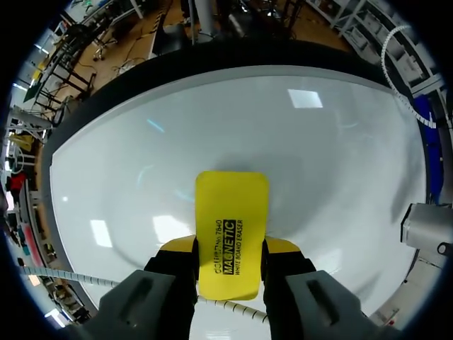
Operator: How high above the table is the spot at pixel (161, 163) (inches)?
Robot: approx. 0 inches
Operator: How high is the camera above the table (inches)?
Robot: approx. 5 inches
